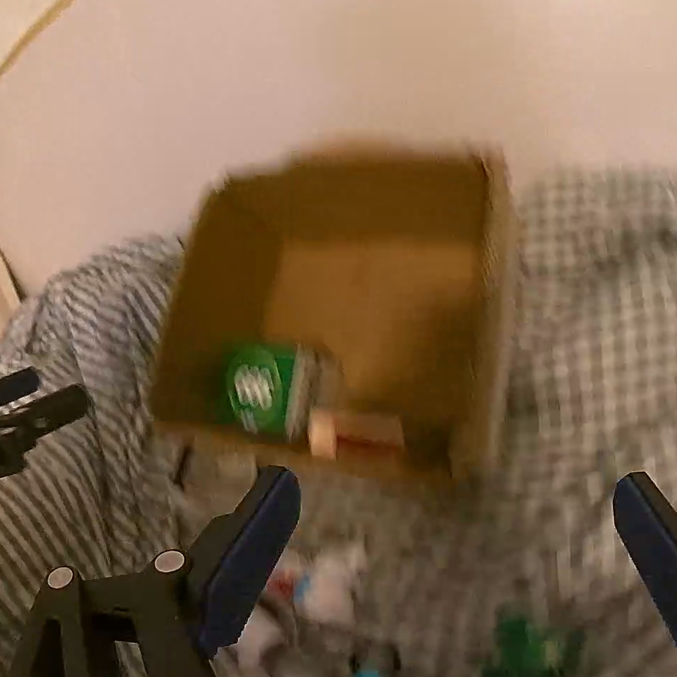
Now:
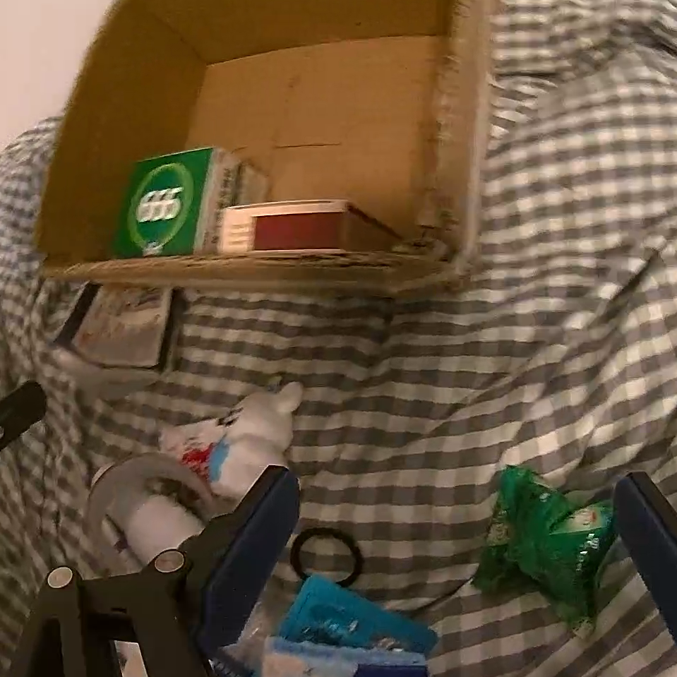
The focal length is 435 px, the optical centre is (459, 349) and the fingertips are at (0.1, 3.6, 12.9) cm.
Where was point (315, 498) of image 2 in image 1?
[372, 625]
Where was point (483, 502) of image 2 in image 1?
[489, 638]
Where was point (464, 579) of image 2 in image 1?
out of view
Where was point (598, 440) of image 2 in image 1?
[576, 592]
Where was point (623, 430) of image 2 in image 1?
[595, 584]
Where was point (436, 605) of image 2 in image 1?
out of view
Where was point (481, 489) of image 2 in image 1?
[488, 628]
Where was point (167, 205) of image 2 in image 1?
[262, 396]
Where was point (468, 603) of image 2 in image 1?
out of view
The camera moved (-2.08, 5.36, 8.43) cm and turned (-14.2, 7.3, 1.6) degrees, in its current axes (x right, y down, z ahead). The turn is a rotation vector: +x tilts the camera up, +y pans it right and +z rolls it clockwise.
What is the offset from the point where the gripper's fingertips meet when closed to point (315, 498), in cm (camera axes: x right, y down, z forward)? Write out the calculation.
Match in image 1: (372, 625)
Lens distortion: too large to triangulate
Depth ≈ 22.9 cm
Right of the camera ≈ -8.3 cm
Down from the camera ≈ 8.5 cm
Offset = (right, down, depth) - fingertips = (-8.3, 8.5, 22.9) - (0.1, 3.6, 12.9) = (-8.4, 4.9, 10.0) cm
If I closed now, would that point be between the fingertips? no
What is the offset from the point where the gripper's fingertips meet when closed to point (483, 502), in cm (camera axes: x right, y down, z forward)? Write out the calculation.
Match in image 1: (489, 638)
Lens distortion: too large to triangulate
Depth ≈ 21.5 cm
Right of the camera ≈ 1.2 cm
Down from the camera ≈ 7.9 cm
Offset = (right, down, depth) - fingertips = (1.2, 7.9, 21.5) - (0.1, 3.6, 12.9) = (1.1, 4.3, 8.6) cm
If I closed now, would that point be between the fingertips? no
